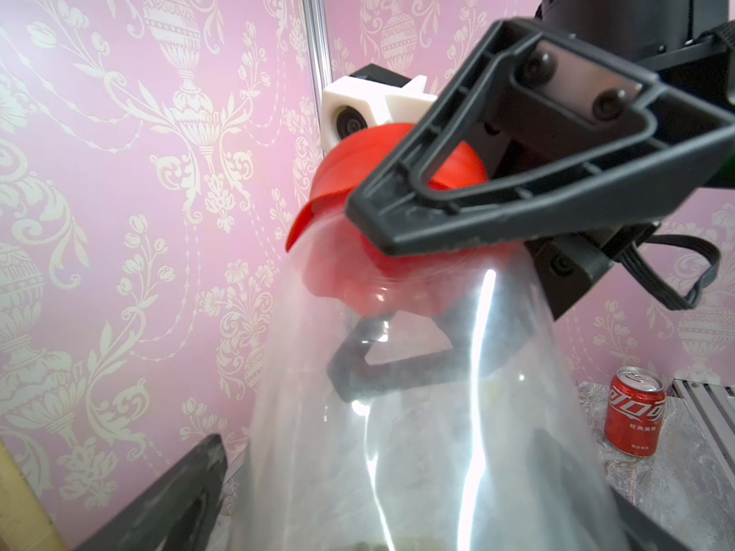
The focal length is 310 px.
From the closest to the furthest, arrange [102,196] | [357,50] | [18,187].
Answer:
[18,187] < [102,196] < [357,50]

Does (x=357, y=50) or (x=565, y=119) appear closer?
(x=565, y=119)

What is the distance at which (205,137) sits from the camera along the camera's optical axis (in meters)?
0.513

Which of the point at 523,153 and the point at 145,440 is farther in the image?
the point at 145,440

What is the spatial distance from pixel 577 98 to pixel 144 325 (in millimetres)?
539

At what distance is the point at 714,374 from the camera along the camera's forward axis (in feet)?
1.845

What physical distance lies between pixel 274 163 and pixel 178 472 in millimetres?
639

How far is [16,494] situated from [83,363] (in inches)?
12.34

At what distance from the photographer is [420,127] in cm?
7.2

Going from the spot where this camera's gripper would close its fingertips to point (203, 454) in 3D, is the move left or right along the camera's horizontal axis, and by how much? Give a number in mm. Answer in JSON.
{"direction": "left", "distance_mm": 48}

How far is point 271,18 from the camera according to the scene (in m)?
0.609

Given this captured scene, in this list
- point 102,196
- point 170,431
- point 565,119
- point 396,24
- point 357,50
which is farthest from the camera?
point 357,50

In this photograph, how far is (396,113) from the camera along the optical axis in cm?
14.4

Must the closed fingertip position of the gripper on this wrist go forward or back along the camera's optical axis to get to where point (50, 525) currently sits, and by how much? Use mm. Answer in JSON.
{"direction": "forward", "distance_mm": 63}

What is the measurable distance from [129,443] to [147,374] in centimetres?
8.7

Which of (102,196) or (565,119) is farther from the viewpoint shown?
(102,196)

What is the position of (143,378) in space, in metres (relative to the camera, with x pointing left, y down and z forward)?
(0.319, 0.137, 0.454)

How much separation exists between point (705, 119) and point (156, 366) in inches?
22.78

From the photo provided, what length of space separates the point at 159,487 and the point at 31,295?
0.427 metres

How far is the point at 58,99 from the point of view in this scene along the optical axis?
1.188 ft

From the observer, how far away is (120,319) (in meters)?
0.426

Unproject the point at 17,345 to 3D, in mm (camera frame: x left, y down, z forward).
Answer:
(376, 70, 346)

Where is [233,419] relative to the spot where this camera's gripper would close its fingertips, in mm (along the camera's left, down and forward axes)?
(254, 203, 496)

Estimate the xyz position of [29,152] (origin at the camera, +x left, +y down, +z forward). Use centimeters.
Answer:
(36.6, -12.5, 34.6)

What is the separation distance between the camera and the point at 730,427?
1.594 ft

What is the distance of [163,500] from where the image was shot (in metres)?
0.071

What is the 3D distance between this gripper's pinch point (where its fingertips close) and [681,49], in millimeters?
187
